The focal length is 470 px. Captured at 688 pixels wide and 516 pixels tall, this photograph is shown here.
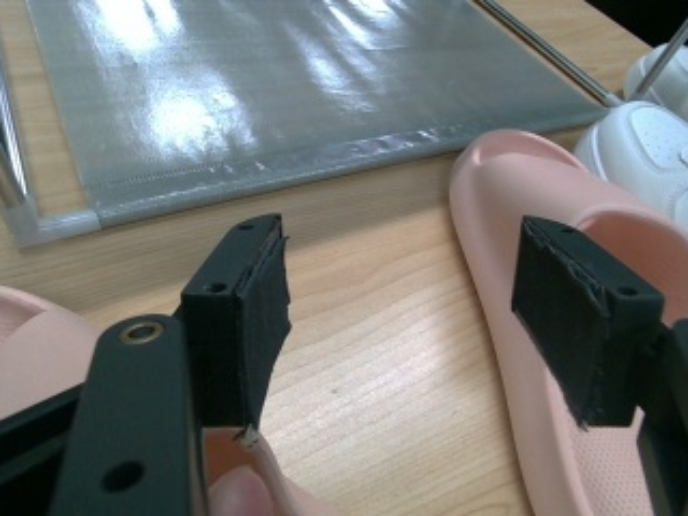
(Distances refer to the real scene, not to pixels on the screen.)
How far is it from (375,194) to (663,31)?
0.593 meters

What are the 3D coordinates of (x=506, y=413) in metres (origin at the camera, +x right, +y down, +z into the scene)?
(0.077, 0.073, 0.215)

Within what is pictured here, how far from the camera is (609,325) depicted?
0.243ft

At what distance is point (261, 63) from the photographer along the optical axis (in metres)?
0.354

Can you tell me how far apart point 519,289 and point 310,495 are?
111 mm

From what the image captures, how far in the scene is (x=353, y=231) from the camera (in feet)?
0.881

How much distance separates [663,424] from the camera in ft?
0.227

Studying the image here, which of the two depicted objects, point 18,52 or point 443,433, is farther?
point 18,52

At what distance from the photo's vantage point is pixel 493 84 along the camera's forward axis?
16.11 inches

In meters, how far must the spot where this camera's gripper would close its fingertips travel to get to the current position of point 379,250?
0.153

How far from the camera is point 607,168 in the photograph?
30.3 cm

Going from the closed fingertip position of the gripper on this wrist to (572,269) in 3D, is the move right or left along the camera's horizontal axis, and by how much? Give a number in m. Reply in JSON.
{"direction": "right", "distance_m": 0.026}

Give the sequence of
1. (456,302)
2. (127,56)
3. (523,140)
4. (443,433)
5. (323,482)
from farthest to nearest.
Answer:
1. (127,56)
2. (523,140)
3. (456,302)
4. (443,433)
5. (323,482)

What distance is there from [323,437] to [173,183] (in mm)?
158

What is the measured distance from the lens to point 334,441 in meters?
0.193

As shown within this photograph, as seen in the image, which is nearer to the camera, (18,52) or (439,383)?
(439,383)

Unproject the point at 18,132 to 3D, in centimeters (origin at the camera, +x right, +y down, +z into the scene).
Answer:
(-17.7, -6.9, 26.3)

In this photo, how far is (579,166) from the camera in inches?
11.50

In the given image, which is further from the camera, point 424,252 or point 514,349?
point 424,252

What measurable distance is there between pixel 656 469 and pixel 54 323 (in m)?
0.157

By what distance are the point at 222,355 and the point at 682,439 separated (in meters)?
0.073

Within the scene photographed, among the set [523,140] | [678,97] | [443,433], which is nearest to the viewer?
[443,433]

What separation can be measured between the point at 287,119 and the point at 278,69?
0.060m

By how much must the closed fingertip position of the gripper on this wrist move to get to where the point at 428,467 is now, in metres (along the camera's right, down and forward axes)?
(0.019, 0.086, 0.082)

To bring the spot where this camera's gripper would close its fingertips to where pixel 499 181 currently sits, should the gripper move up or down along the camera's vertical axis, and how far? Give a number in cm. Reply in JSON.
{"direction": "up", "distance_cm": 4.3}

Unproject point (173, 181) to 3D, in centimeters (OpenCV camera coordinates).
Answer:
(-9.3, -4.2, 26.2)

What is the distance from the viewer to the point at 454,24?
18.60 inches
